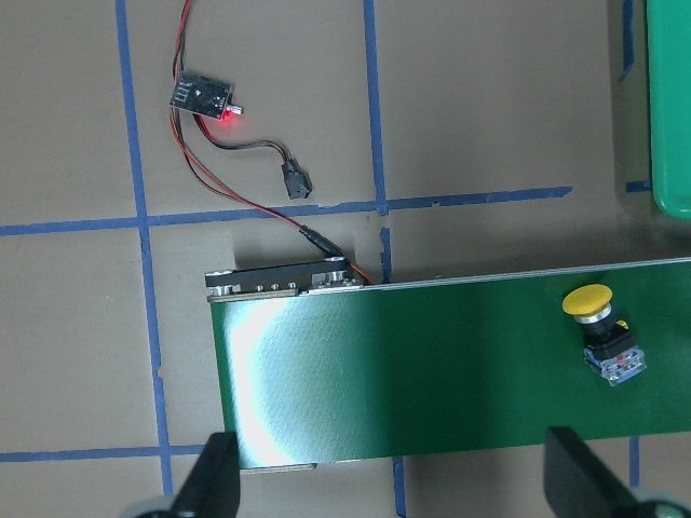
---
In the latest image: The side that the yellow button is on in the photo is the right.
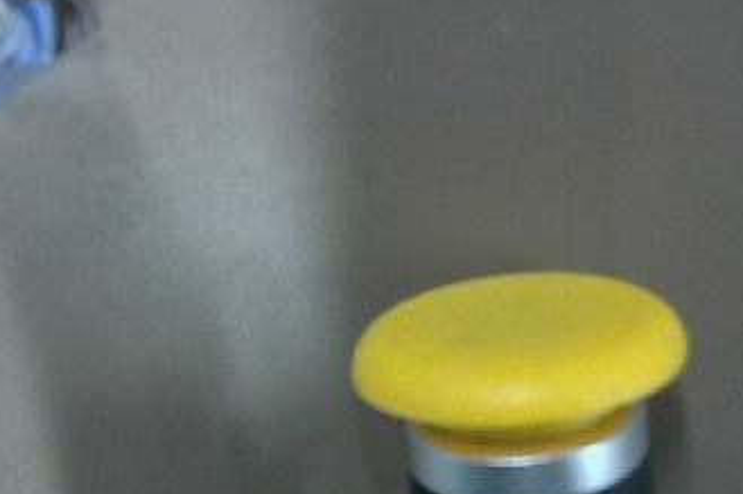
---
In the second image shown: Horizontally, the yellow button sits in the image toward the right.
